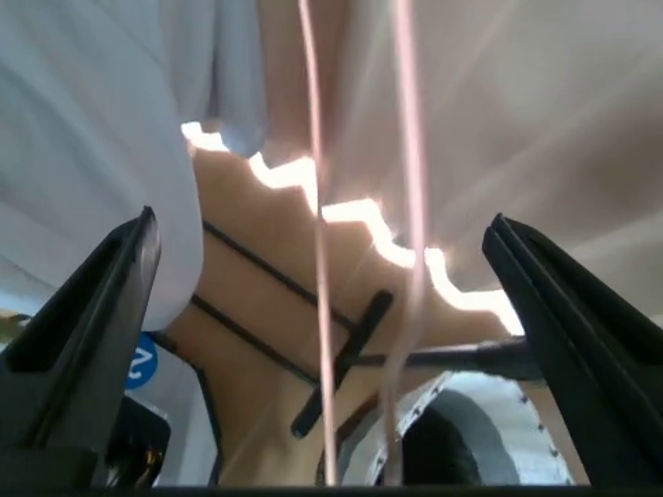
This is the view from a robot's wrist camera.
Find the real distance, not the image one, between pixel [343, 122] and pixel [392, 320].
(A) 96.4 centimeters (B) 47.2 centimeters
(B) 47.2 centimeters
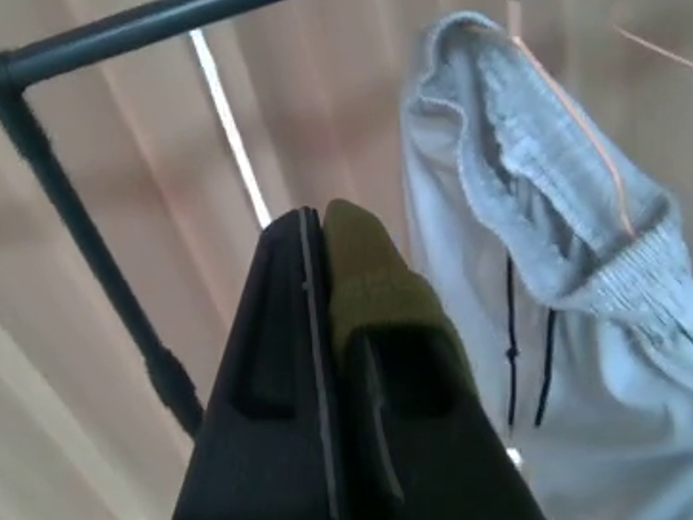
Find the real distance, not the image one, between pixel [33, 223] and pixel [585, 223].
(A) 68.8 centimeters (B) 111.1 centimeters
(A) 68.8 centimeters
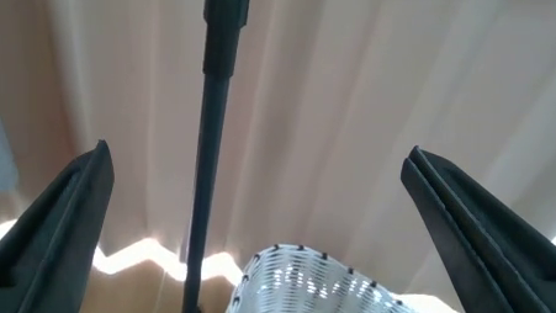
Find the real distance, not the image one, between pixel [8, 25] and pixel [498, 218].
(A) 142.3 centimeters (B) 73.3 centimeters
(B) 73.3 centimeters
